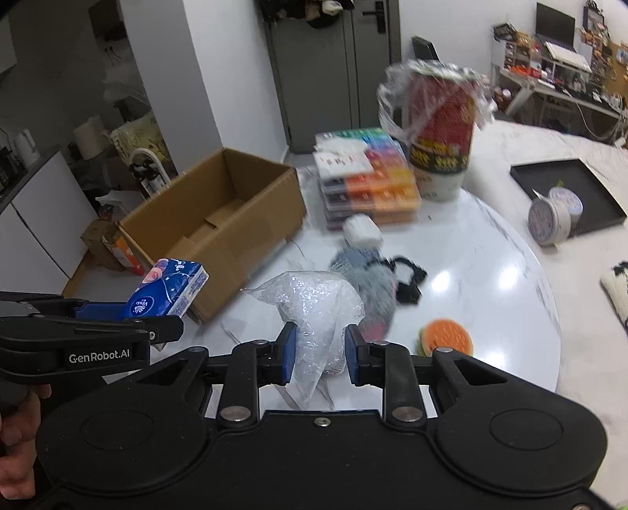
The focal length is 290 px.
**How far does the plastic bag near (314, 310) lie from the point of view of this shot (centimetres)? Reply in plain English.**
From the lens, the plastic bag near (314, 310) is about 14.3 centimetres away.

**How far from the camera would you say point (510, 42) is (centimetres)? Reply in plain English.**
The range from the camera to point (510, 42) is 107.4 centimetres.

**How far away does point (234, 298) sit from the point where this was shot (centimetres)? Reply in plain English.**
Measured from the camera, point (234, 298) is 34.9 centimetres away.

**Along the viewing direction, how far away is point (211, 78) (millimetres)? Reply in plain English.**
The depth of point (211, 78) is 854 millimetres.

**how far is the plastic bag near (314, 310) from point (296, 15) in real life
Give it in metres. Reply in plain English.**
The actual distance between point (296, 15) and the plastic bag near (314, 310) is close to 1.669 metres.

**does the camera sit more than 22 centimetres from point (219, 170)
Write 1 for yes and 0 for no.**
1

